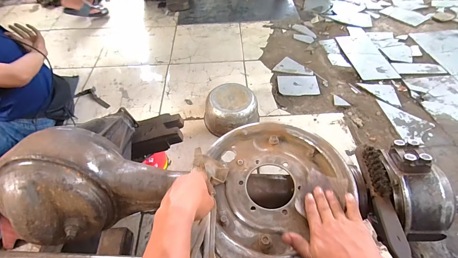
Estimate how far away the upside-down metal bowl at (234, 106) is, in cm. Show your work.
Edge pixels: (203, 116), (259, 116)
True size ≈ 22.8 cm
Apparent size = 259 − 203 = 56 px
Focal length ≈ 240 px
Depth = focal length × true size / apparent size = 240 × 22.8 / 56 = 97.7 cm
